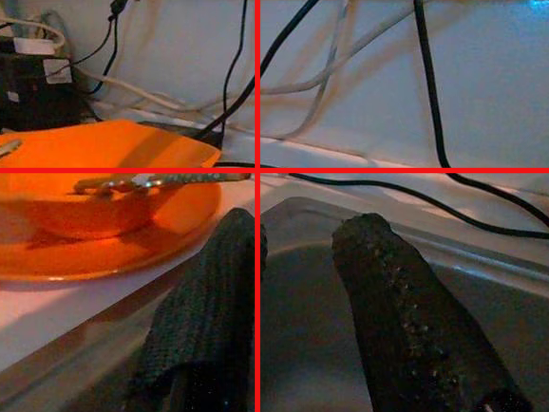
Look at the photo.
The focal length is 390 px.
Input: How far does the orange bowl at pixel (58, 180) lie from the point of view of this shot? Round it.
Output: Close to 34 centimetres.
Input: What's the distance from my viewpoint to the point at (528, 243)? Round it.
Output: The camera is 33 centimetres from the point at (528, 243).
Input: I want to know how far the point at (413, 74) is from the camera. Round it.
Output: The camera is 34 centimetres from the point at (413, 74).
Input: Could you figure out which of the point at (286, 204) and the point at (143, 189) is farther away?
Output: Farther: the point at (286, 204)
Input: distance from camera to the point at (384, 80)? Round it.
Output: About 36 centimetres.
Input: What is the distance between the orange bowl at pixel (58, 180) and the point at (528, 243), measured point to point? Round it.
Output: Somewhere around 43 centimetres.
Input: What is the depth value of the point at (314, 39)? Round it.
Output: Roughly 38 centimetres.
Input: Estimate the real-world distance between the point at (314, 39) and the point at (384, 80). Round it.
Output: Approximately 8 centimetres.
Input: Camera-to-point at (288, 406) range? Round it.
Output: Roughly 34 centimetres from the viewpoint.
